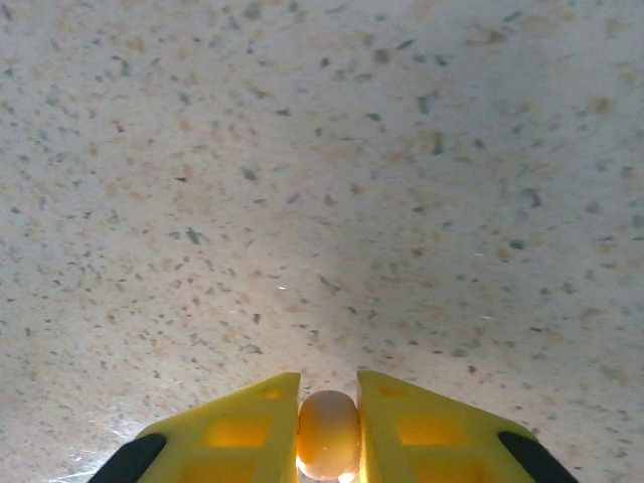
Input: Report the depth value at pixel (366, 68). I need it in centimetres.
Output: 8.0 cm
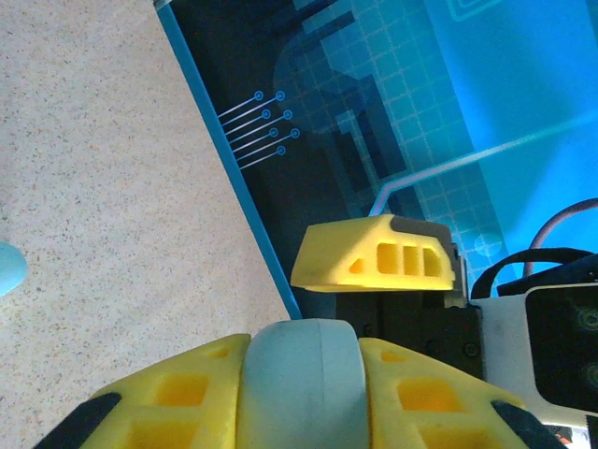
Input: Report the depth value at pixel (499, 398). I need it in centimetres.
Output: 6.3 cm
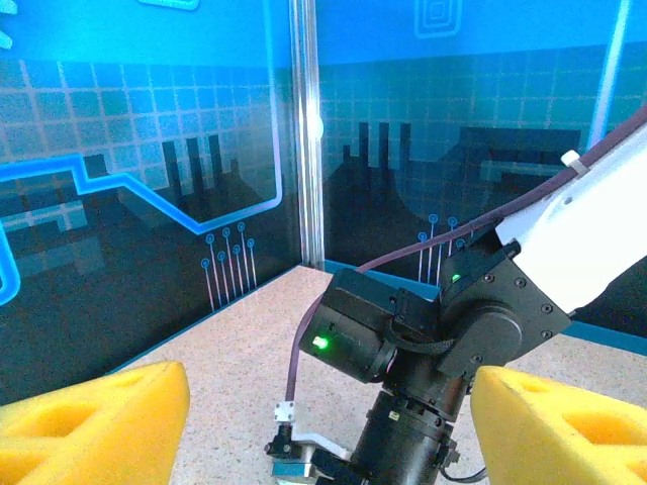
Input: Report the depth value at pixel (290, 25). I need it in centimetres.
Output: 73.9 cm
